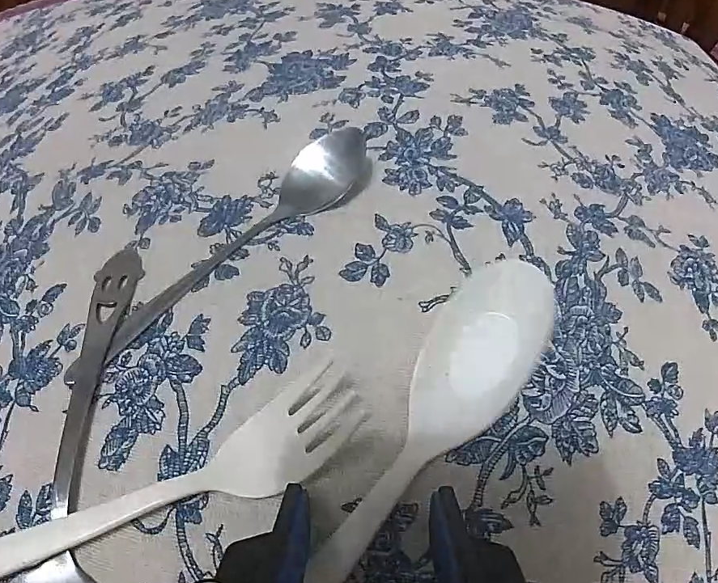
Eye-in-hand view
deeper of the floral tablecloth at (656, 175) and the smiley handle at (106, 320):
The floral tablecloth.
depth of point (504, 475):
12.8 centimetres.
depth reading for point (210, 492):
12.3 centimetres.
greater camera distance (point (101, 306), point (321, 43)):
Point (321, 43).
